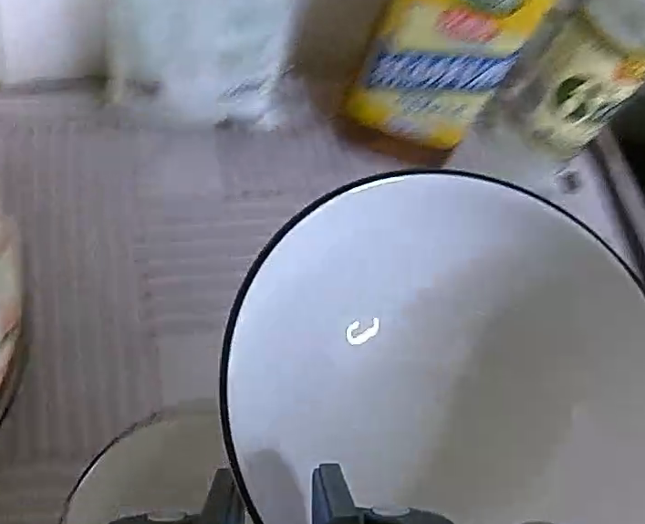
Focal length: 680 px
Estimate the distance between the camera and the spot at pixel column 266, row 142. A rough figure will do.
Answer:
Somewhere near 16 in.
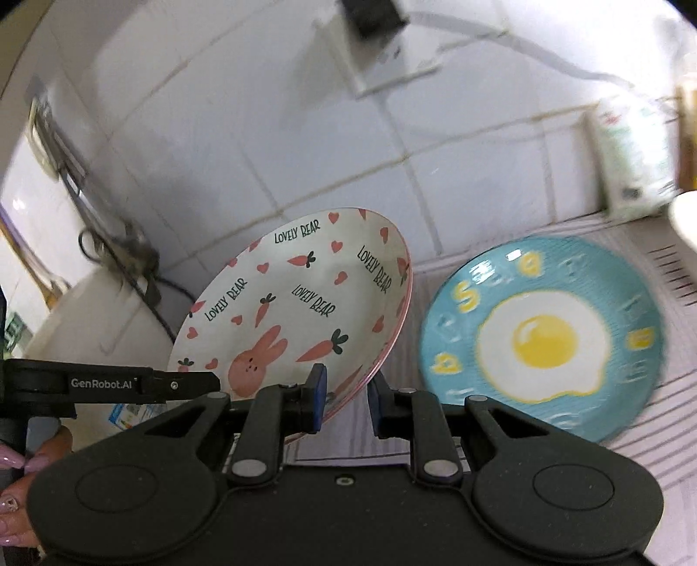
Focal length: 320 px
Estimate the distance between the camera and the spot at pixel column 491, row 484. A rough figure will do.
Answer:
Somewhere near 2 in.
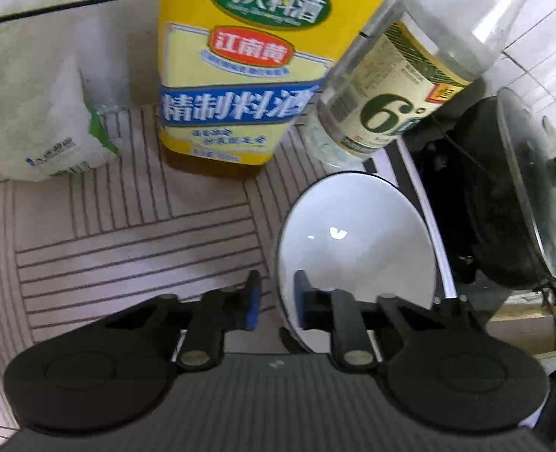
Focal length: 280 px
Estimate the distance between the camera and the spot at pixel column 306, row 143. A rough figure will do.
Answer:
Somewhere near 8 in.
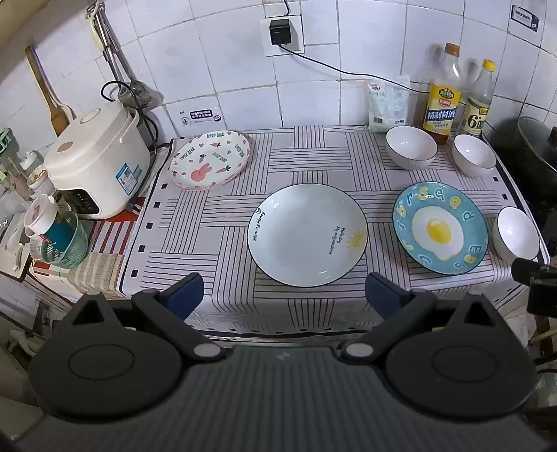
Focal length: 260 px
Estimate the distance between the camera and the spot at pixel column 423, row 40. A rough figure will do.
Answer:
Somewhere near 16 in.
